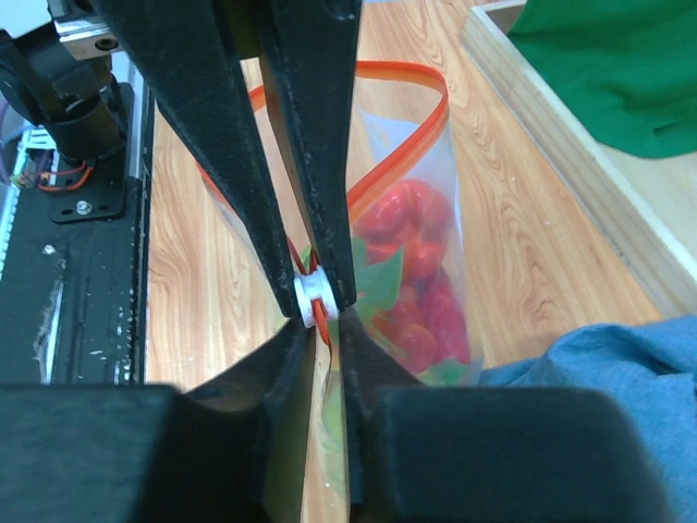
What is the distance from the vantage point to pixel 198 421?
35mm

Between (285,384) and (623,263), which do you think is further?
(623,263)

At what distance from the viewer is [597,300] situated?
40.8cm

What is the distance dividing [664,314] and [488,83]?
0.347m

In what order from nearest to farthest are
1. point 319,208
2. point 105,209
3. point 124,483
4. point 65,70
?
point 124,483 < point 319,208 < point 65,70 < point 105,209

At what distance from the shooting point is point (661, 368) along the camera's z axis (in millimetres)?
282

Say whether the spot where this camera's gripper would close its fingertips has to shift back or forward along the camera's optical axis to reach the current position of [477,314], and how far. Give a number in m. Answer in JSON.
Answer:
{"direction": "forward", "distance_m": 0.247}

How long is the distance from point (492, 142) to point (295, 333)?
0.467 m

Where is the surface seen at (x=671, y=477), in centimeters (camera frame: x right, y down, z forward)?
(16.1, 10.8, 20.8)

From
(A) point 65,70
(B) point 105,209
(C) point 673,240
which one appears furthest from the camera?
(B) point 105,209

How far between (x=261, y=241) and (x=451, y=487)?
80 millimetres

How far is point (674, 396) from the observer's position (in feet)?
0.741

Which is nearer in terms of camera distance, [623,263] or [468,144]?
[623,263]

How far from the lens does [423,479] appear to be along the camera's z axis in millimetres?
29

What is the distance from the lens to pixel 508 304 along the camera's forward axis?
15.81 inches

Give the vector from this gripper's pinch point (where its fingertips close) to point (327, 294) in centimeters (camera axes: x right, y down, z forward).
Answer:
(0.1, -1.0, -3.1)

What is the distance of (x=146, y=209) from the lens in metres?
0.437

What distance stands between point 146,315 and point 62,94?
0.670 ft

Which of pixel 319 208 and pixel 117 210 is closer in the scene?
pixel 319 208

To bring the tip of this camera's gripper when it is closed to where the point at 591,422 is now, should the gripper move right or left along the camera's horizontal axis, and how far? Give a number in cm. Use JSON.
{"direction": "right", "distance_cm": 2.5}

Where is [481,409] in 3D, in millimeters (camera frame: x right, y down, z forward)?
(10, 12, 32)

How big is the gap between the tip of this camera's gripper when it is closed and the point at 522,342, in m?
0.293

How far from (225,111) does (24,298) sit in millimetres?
404

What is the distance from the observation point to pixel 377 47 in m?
0.586

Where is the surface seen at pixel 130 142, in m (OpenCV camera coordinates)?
(-0.243, -0.132, 0.475)

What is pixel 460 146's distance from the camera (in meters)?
0.500
